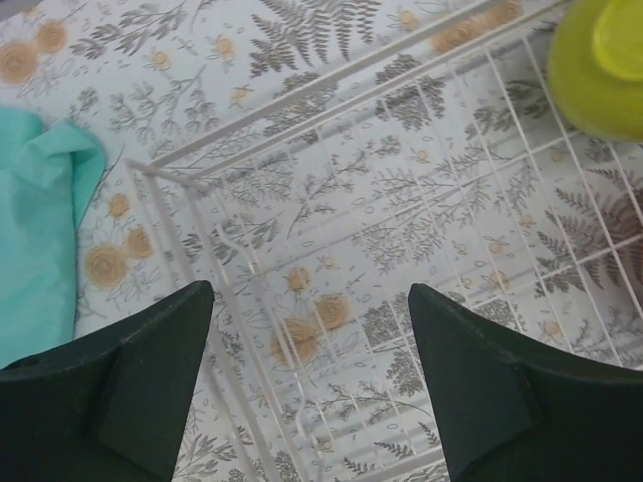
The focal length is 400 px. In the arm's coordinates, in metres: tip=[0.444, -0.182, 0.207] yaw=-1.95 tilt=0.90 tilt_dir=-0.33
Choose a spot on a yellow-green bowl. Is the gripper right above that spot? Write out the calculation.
Yellow-green bowl: pixel (595, 69)
Where the gripper would land: (326, 270)
Offset right in the picture: about 0.155 m
Offset up in the picture: about 0.118 m
Picture right, in the arm's axes = (cos(yaw), sin(yaw)) = (cos(-1.95), sin(-1.95)) = (-0.370, -0.929)
Picture up, in the arm's axes = (-sin(yaw), cos(yaw)) = (0.929, -0.370)
Move = offset right * picture right + offset up * picture up = 0.155 * (-0.370, -0.929) + 0.118 * (0.929, -0.370) = (0.052, -0.188) m
Goal = tip + move = (0.444, -0.182) + (0.052, -0.188) = (0.496, -0.370) m
Length of the move = sqrt(0.052^2 + (-0.188)^2) = 0.195 m
Lined up (within 0.02 m)? 0.195 >= 0.02, so no
